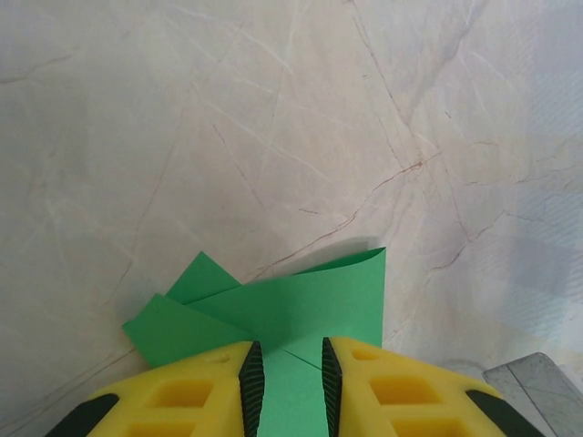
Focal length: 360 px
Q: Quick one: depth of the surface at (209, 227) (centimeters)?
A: Approximately 8.0 centimeters
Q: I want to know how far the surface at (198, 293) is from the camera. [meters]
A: Approximately 0.081 meters
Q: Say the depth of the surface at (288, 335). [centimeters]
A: Approximately 9.9 centimeters
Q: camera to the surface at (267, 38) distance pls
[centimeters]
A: Approximately 8.0 centimeters
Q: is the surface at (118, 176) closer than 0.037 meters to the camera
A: Nope
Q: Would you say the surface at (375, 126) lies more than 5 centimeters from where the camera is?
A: Yep
